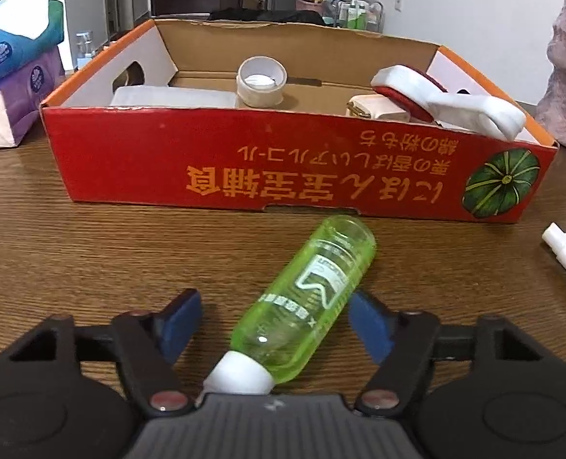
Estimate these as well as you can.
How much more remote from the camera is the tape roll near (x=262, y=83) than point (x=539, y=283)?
around 14.1 cm

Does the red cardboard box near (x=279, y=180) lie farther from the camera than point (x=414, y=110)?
no

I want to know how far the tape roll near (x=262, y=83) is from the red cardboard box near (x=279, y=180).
around 17.8 cm

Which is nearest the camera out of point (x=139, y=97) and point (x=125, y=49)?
point (x=139, y=97)

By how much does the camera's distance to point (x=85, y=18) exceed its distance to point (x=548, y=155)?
around 201.0 cm

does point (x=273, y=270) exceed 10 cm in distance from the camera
yes

